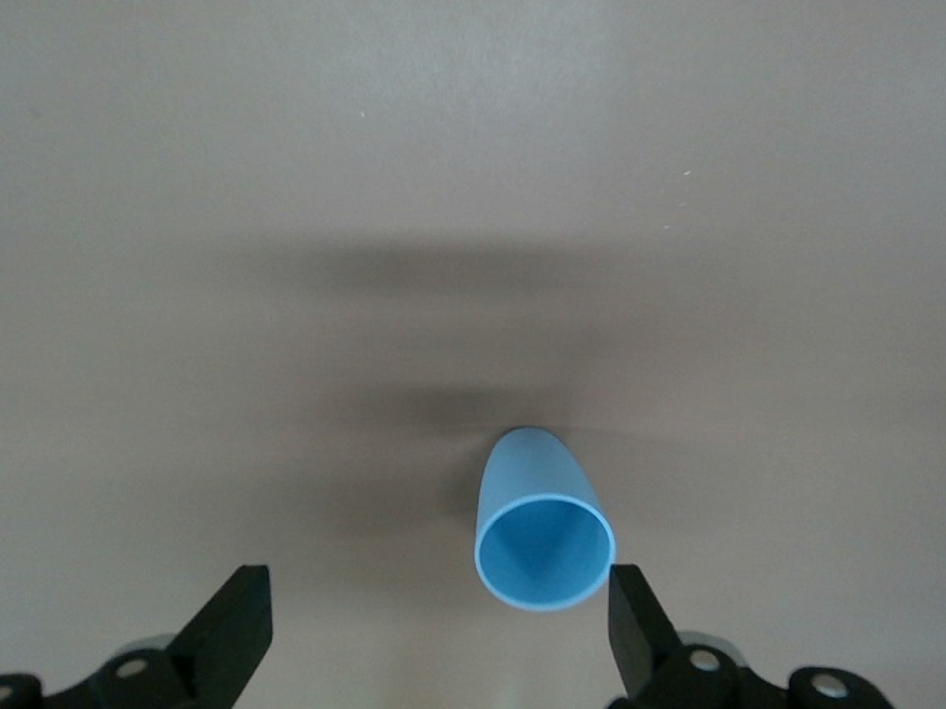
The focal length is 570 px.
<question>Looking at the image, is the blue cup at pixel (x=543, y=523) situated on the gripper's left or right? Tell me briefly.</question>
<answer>For the blue cup at pixel (x=543, y=523), it's right.</answer>
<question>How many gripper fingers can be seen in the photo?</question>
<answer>Two gripper fingers can be seen.</answer>
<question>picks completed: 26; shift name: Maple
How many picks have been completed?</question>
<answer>26 picks</answer>
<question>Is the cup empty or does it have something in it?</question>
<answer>It looks empty</answer>
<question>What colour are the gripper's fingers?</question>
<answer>Black</answer>
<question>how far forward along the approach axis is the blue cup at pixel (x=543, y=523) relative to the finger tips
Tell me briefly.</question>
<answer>Approx. 22.6 cm.</answer>
